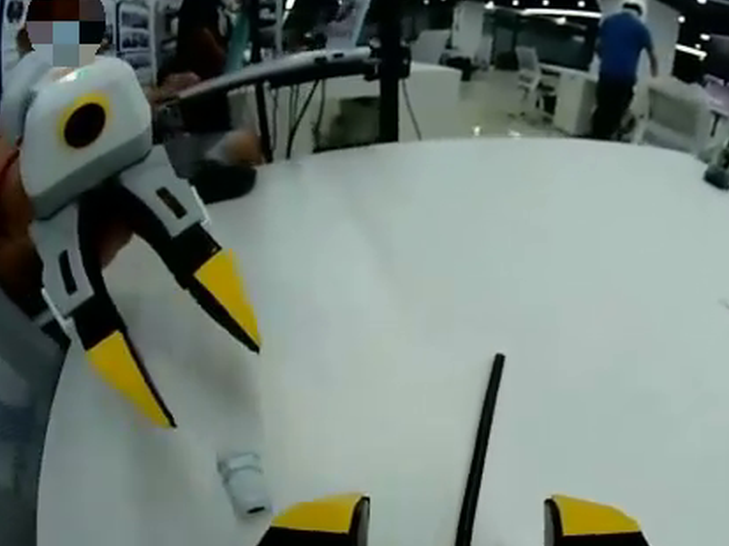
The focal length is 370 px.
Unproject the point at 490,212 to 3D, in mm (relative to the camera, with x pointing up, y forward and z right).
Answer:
(64, 358, 124)

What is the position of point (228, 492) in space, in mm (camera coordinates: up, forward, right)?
(-102, 152, -73)

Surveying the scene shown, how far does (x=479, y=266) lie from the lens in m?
0.28

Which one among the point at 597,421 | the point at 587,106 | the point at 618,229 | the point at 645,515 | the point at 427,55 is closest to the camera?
the point at 645,515

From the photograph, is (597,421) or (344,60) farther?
(344,60)

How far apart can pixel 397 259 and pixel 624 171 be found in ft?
1.52

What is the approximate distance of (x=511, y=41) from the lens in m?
4.53

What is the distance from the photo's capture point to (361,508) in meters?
0.09

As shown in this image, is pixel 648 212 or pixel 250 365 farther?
pixel 648 212

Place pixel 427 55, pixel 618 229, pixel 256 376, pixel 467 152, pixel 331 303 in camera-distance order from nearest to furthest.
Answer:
pixel 256 376 → pixel 331 303 → pixel 618 229 → pixel 467 152 → pixel 427 55

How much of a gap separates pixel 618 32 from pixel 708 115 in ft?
3.26

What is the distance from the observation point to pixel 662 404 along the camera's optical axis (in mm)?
159

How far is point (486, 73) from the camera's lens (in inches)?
187.91

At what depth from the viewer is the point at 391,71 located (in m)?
0.58

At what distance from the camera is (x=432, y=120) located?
183.0cm

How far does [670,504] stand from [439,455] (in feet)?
0.41

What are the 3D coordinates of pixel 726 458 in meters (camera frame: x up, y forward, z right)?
(-0.102, 0.116, 0.203)

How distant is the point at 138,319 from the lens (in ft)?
0.88

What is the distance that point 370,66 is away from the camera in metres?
0.48

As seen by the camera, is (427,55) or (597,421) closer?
(597,421)

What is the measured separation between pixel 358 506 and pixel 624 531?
7.4 centimetres

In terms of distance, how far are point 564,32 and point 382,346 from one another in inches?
237.44

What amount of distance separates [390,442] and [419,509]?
1.50 inches
